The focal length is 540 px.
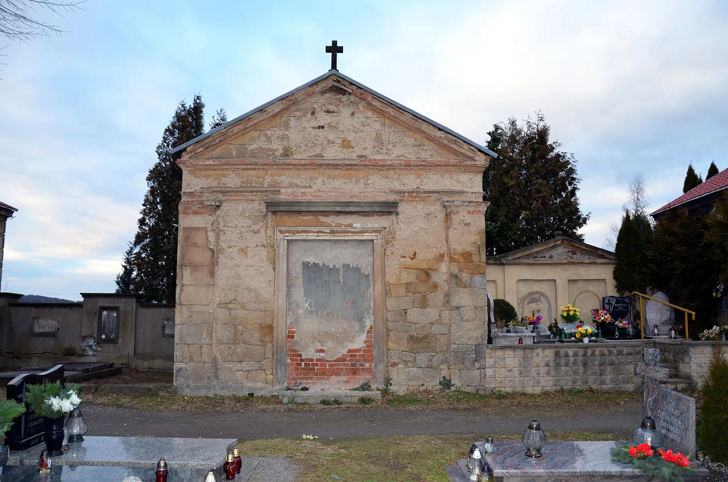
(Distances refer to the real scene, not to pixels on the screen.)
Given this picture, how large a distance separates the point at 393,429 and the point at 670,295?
14.6 m

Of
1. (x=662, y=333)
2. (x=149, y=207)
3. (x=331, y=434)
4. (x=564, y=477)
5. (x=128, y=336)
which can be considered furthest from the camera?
(x=149, y=207)

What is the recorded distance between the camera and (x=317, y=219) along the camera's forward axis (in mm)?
11023

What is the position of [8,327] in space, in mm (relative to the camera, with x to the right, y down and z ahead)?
(-10134, 2479, 15484)

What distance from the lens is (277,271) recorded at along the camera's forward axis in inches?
430

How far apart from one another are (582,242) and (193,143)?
14.4m

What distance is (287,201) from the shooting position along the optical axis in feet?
35.9

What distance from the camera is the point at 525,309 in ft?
64.2

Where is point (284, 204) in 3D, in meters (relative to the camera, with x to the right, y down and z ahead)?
(-1.60, -0.73, 10.91)

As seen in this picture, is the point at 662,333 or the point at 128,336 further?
the point at 662,333

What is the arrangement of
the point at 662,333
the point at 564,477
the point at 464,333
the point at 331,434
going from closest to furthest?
the point at 564,477
the point at 331,434
the point at 464,333
the point at 662,333

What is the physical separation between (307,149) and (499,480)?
7.57 meters

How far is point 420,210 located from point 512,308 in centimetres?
898

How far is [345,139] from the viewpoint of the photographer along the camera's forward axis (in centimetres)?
1124

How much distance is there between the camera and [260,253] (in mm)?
10977

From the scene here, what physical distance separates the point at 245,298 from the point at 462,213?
474cm

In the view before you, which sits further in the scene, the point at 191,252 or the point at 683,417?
the point at 191,252

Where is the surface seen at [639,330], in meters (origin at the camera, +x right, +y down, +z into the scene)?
(9.28, 3.00, 18.28)

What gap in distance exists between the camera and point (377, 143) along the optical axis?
11242 mm

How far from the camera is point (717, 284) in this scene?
17.0 metres

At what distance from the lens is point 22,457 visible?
5.67 meters

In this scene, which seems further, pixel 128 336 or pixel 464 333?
pixel 128 336

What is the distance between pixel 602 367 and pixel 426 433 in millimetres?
5142
